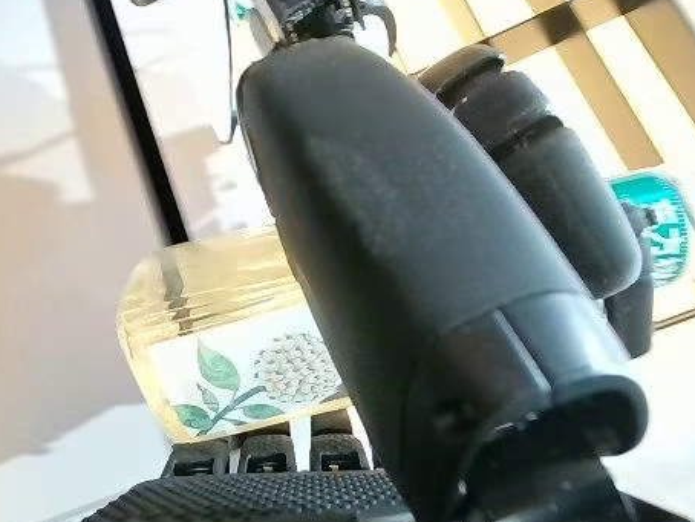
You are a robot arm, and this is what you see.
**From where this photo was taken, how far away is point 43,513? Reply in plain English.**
Estimated at 31.2 centimetres.

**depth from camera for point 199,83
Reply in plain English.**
Looks like 33.2 centimetres.

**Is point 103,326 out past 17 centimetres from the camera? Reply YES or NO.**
YES

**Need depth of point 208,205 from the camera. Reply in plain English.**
Approximately 31.3 centimetres.

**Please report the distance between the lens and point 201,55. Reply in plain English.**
Estimated at 33.6 centimetres.

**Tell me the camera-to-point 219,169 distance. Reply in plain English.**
About 31.8 centimetres from the camera.

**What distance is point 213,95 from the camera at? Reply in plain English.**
Approximately 32.9 centimetres.

